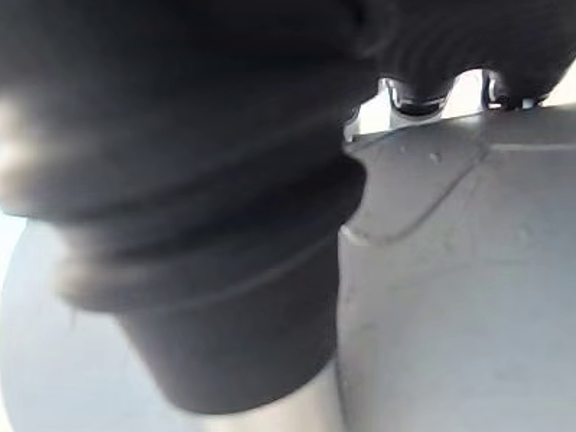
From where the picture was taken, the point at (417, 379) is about 7.9 cm away.
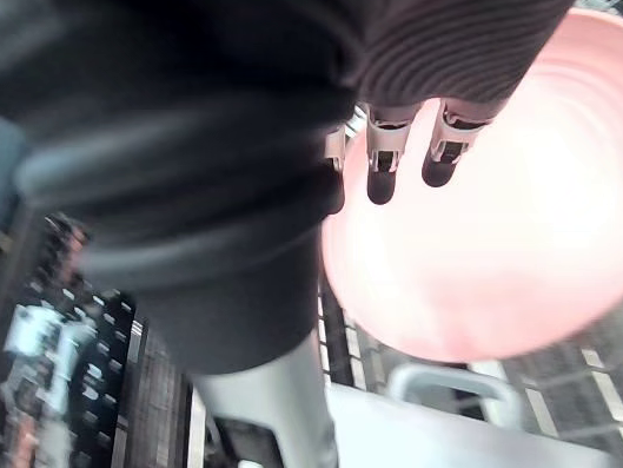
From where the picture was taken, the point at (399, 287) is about 22.6 cm away.
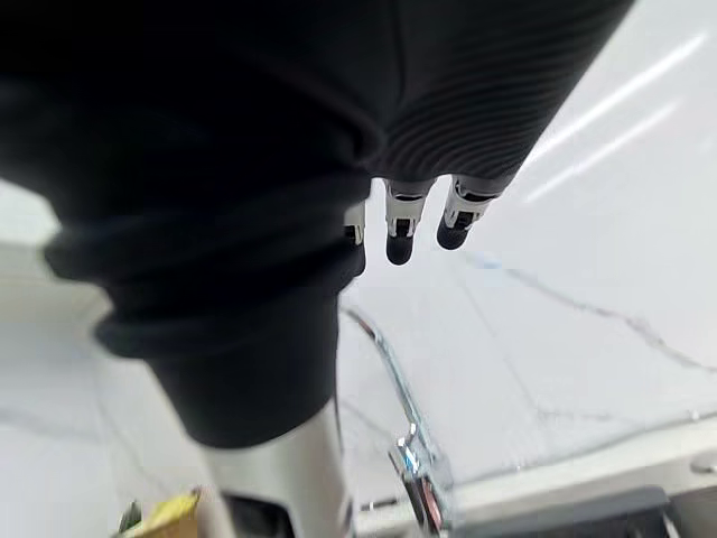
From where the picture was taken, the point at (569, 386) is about 39.1 cm away.
